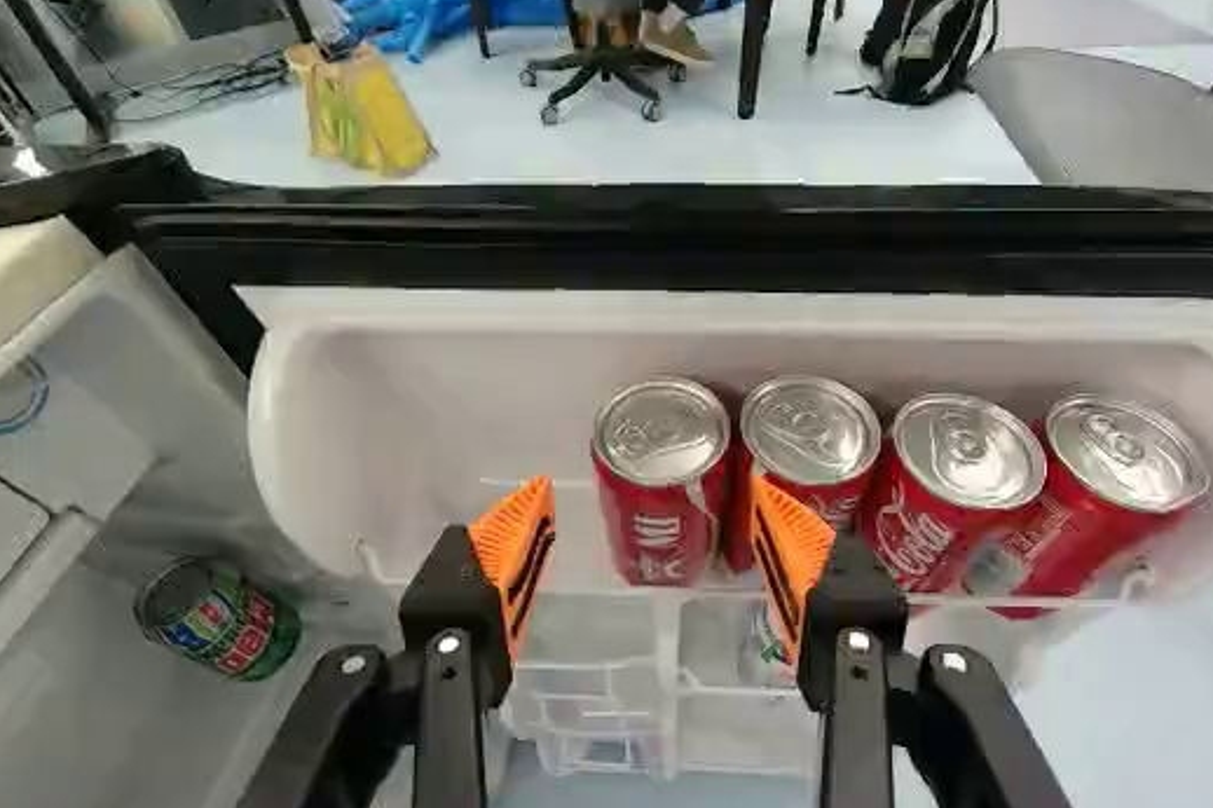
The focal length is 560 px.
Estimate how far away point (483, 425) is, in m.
0.274
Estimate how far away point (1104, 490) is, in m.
0.195
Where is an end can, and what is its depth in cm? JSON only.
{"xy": [656, 502], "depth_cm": 21.1}
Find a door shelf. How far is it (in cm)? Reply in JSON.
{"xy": [432, 396], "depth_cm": 26.1}
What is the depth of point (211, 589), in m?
0.396
